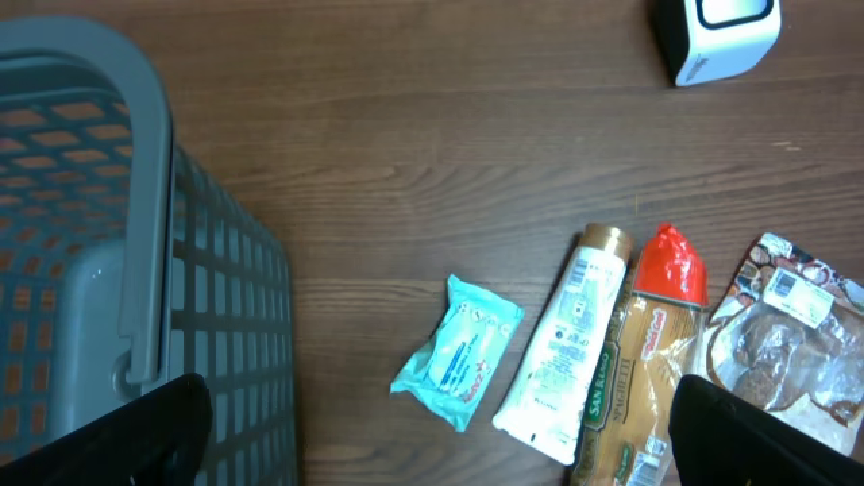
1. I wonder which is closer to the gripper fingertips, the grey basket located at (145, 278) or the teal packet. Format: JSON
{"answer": "grey basket"}
